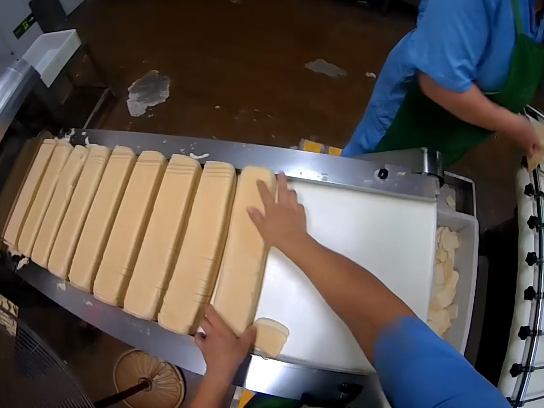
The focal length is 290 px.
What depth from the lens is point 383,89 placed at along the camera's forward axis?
0.762 m

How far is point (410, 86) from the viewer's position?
0.644m

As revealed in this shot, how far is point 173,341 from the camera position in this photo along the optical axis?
552 mm

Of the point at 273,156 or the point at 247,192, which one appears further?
the point at 273,156

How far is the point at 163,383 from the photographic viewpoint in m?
1.273

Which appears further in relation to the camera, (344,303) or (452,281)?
(452,281)

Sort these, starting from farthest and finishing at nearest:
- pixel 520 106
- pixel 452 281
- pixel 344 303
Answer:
pixel 452 281 > pixel 520 106 > pixel 344 303

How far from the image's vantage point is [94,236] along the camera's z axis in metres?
0.619

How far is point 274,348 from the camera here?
1.794 feet

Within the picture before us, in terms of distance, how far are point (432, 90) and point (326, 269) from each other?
0.399 meters

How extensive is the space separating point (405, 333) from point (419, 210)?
0.393 metres

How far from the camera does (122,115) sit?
1.914 meters

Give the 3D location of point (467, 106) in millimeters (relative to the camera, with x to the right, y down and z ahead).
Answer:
(397, -187, 469)

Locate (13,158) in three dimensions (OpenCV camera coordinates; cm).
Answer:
(-94.1, -14.7, 74.6)

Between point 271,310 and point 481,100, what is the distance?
2.038ft

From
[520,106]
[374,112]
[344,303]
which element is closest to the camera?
[344,303]

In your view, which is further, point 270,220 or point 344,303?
point 270,220

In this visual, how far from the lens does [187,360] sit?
1.791 ft

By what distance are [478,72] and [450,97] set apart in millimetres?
81

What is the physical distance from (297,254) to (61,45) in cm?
185.7

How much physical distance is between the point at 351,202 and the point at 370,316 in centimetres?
33.4

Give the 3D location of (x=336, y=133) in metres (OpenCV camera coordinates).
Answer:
(0.425, -0.459, 1.846)

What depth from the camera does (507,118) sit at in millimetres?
477
